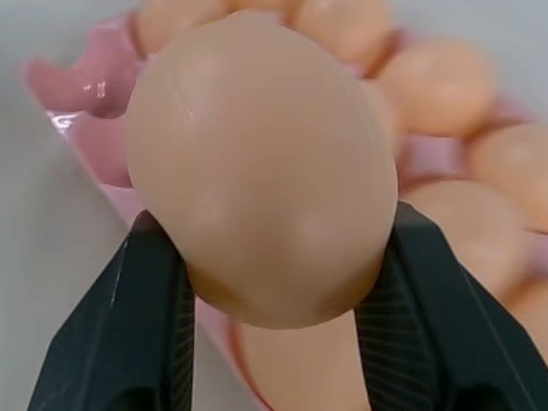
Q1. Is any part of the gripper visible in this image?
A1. Yes, its two dark fingers are visible.

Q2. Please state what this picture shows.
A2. The picture shows a gripper with two dark fingers holding a smooth, light brown egg above a pink tray containing more eggs.

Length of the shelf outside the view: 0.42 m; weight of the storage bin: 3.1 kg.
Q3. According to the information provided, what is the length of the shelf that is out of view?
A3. 0.42 m

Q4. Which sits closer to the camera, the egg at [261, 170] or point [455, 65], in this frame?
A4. The egg at [261, 170]

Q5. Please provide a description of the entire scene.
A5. A light brown egg is held between two dark gripper fingers in the foreground. Behind it, a pink tray filled with similar eggs rests on a pale grey surface. The background is somewhat blurred.

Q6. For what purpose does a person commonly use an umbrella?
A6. A person commonly uses an umbrella to stay dry in the rain.

